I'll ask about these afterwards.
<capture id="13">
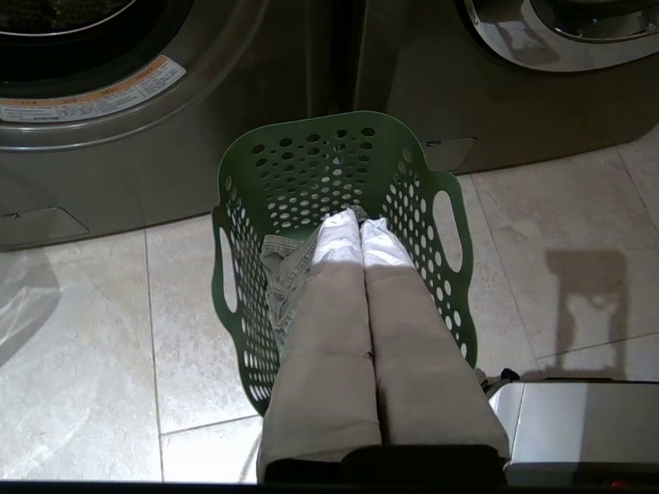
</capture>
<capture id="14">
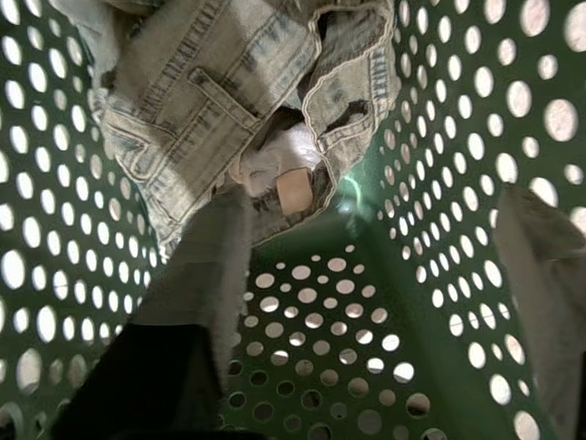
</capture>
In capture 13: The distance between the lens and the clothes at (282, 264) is 76.4 cm.
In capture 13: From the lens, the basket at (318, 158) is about 68.9 cm away.
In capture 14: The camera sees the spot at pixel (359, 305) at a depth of 44.1 cm.
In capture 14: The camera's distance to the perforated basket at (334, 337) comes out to 41.9 cm.
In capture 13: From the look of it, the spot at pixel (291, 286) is 75.8 cm from the camera.
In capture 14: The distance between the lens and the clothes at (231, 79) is 32.1 cm.
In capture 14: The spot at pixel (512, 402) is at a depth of 30.2 cm.
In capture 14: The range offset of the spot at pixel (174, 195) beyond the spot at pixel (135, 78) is 5.6 cm.
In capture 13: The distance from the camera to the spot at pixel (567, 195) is 94.1 cm.
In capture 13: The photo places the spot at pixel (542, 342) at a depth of 83.2 cm.
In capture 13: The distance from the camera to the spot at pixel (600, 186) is 95.1 cm.
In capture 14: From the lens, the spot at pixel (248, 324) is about 43.5 cm away.
